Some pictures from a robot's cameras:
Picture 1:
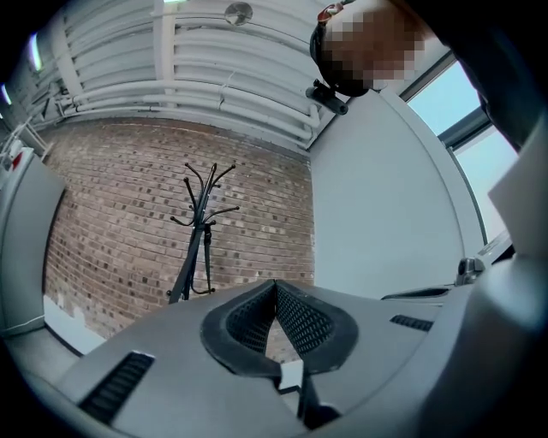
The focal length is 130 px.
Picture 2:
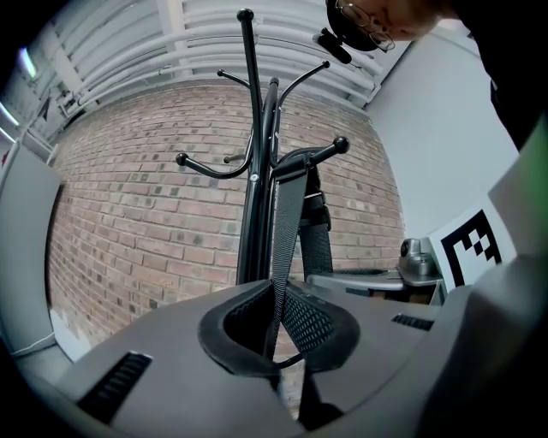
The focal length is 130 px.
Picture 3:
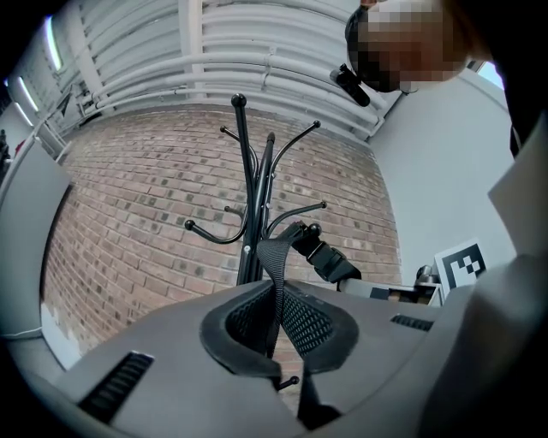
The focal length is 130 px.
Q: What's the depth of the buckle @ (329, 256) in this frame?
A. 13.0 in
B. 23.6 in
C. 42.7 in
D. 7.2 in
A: D. 7.2 in
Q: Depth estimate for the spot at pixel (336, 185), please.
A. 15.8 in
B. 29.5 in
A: B. 29.5 in
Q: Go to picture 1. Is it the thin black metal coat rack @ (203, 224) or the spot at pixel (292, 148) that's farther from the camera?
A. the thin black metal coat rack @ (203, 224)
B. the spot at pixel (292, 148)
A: B. the spot at pixel (292, 148)
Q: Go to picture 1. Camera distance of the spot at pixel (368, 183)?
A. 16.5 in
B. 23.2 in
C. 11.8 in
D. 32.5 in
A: D. 32.5 in
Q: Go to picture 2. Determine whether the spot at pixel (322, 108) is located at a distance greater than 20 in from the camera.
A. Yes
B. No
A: A. Yes
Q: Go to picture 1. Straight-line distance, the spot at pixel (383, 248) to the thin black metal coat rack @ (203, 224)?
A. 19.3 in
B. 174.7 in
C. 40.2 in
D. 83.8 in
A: C. 40.2 in
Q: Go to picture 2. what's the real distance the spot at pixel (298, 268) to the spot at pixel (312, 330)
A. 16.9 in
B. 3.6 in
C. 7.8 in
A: A. 16.9 in
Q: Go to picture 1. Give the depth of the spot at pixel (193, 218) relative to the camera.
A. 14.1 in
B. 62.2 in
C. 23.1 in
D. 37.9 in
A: C. 23.1 in
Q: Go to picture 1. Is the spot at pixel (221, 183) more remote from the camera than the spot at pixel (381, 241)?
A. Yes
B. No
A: A. Yes
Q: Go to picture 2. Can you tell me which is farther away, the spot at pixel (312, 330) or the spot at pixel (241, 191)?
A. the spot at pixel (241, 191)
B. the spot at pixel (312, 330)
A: A. the spot at pixel (241, 191)
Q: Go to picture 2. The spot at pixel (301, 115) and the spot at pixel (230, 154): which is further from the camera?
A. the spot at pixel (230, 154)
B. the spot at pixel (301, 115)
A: B. the spot at pixel (301, 115)
